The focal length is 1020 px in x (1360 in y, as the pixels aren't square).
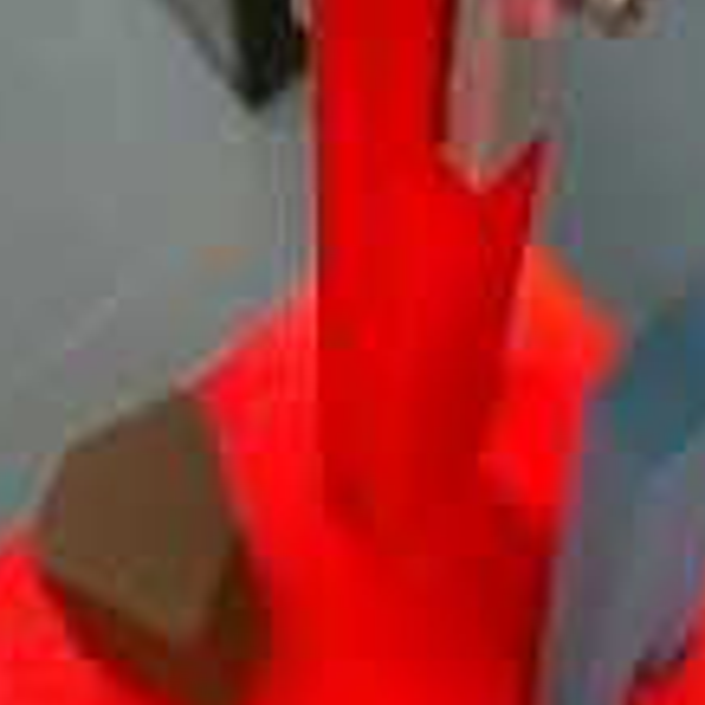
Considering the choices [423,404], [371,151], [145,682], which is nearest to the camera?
[371,151]

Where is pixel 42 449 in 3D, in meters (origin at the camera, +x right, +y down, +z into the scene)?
(-0.100, 0.023, 0.329)

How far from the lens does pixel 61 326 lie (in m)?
0.348

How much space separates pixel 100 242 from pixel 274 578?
0.150m

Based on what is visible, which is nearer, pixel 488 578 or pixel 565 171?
pixel 488 578

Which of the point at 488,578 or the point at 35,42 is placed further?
the point at 35,42

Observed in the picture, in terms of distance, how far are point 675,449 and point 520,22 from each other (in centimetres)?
5.7

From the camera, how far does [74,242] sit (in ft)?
1.193

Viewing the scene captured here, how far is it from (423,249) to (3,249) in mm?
246

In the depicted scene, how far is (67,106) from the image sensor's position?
15.44 inches

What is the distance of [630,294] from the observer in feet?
1.112

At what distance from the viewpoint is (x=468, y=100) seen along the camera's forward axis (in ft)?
0.436

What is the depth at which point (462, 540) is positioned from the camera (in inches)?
9.97

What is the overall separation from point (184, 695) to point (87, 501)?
3.9cm

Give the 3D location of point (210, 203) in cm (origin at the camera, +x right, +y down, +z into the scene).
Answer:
(-5.2, -4.1, 36.7)

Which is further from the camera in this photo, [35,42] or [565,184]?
[35,42]

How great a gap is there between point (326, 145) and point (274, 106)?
0.229 meters

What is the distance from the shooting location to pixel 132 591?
0.199 meters

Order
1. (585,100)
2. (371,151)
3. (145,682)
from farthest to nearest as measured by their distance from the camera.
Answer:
(585,100) → (145,682) → (371,151)

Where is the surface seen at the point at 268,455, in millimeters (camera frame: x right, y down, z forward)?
(-22, 20, 266)

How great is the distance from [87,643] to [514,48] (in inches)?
5.81

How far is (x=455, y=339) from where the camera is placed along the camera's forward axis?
7.50 inches

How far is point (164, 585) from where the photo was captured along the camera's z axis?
19.9 cm
